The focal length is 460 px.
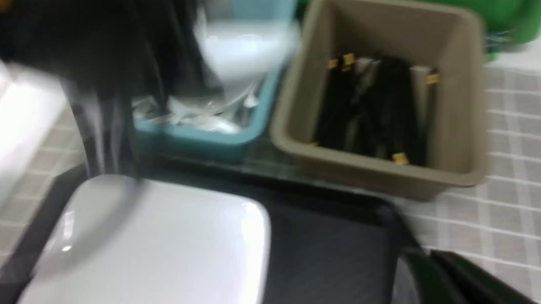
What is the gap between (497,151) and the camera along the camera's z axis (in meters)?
0.60

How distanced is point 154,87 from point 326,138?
38.5cm

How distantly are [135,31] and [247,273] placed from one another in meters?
0.32

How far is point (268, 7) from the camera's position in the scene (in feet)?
2.24

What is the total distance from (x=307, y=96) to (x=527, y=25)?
13.37 inches

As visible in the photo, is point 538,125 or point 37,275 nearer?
point 37,275

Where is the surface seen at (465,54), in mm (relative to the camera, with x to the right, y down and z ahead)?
(249, -125, 599)

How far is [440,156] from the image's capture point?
58.0 centimetres

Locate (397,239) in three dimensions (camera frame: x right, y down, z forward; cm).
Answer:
(14.1, 9.7, 50.9)

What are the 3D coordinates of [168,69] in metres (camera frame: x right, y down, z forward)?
(-0.061, -0.049, 0.273)

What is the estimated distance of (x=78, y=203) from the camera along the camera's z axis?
21.49 inches

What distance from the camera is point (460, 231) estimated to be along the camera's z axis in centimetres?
52.8

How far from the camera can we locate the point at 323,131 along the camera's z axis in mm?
619

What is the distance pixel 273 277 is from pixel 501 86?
44.4cm

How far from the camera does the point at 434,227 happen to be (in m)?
0.53

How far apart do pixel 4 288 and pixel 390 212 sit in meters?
0.43

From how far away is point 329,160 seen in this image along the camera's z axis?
19.03 inches

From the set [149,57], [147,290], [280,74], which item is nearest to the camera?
[149,57]

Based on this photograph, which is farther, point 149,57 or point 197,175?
point 197,175

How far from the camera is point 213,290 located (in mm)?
482

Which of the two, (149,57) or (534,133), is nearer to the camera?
(149,57)

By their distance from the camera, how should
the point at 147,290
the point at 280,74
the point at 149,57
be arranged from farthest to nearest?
the point at 280,74
the point at 147,290
the point at 149,57
